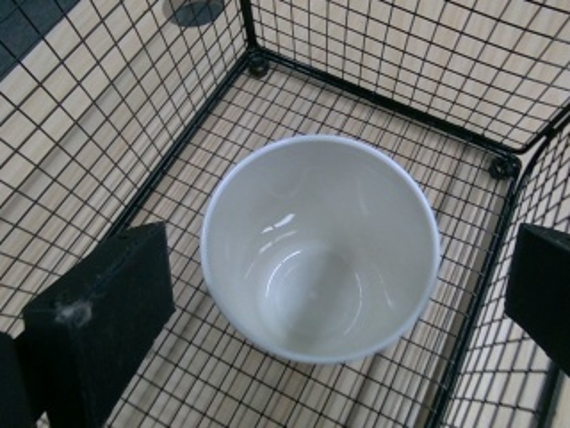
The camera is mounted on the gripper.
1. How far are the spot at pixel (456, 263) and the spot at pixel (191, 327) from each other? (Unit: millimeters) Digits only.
155
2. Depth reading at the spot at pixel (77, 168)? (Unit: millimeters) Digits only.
259
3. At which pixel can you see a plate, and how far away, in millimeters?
Can't see any plate
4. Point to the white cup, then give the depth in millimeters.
(321, 246), 209 mm
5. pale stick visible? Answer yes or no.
No
